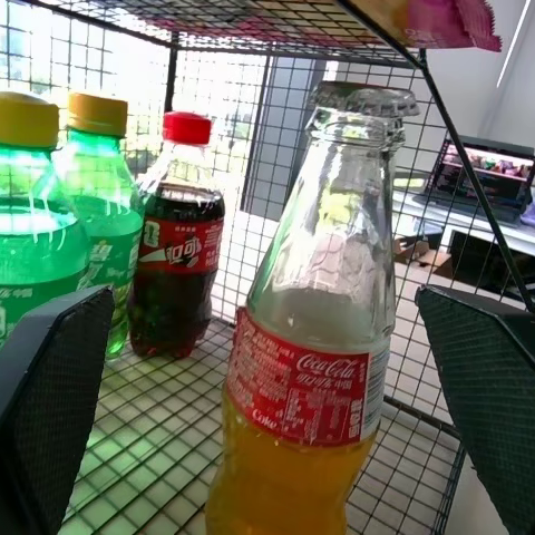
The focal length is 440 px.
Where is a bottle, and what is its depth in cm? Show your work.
Position in the image: (313, 333)
Edge pixels: (245, 303), (394, 325)
Apparent size = sqrt((394 - 245)^2 + (325 - 303)^2) = 151 px
Real size: about 5.2 cm
Distance = focal length * real size / apparent size = 440 * 5.2 / 151 = 15.2 cm
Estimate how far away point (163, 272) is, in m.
0.280
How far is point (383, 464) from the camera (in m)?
0.255
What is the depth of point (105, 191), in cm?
23.9
